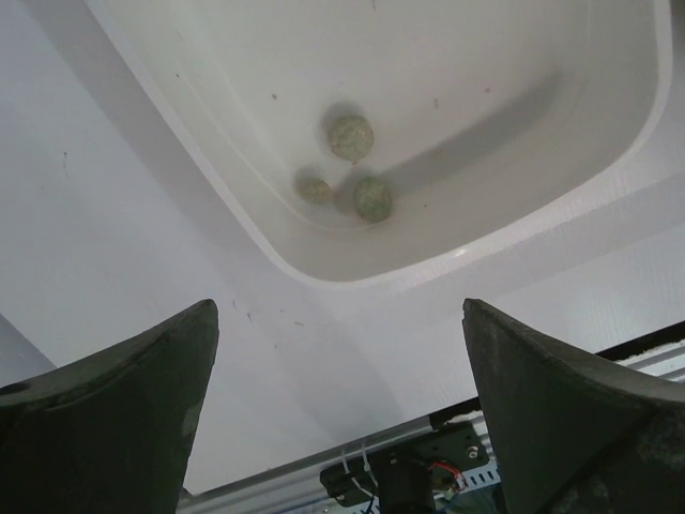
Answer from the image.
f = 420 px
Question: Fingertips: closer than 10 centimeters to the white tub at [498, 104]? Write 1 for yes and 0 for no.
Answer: 0

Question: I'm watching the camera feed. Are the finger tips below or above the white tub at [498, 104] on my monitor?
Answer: below

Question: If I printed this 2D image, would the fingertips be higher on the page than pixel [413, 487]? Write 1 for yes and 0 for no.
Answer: 1

